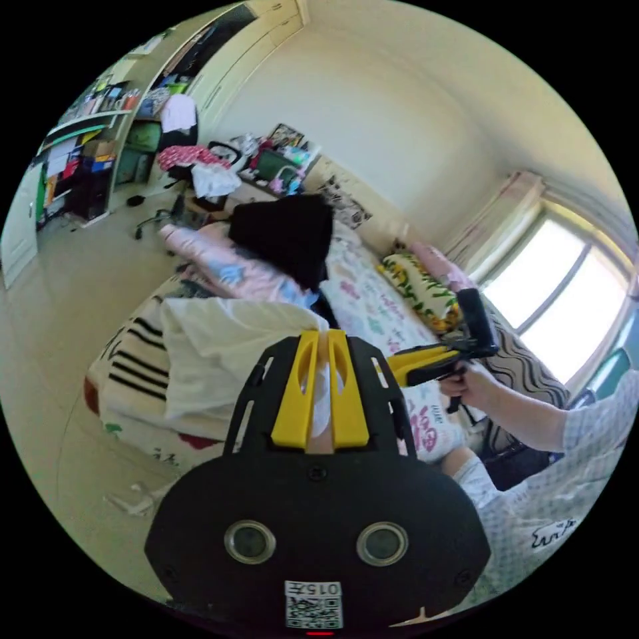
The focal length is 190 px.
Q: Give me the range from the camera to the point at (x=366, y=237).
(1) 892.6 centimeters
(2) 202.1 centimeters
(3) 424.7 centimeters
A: 2
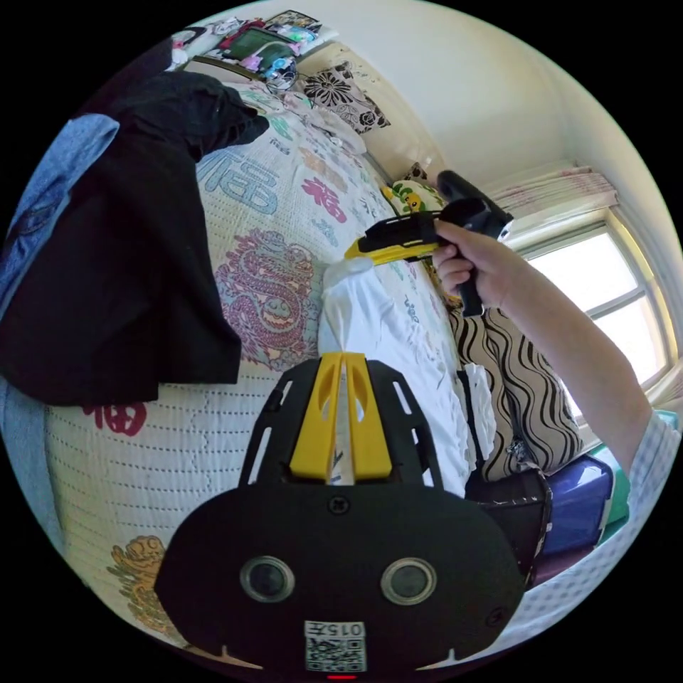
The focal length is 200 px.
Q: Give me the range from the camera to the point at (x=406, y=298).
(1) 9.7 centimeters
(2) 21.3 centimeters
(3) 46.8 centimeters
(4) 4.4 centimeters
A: 3
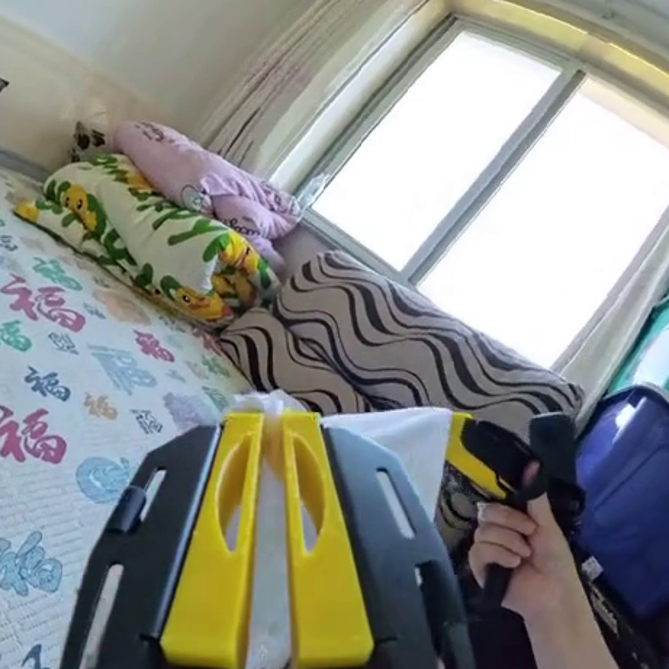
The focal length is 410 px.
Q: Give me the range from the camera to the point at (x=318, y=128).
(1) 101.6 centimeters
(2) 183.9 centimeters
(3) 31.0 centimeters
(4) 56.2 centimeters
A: 2
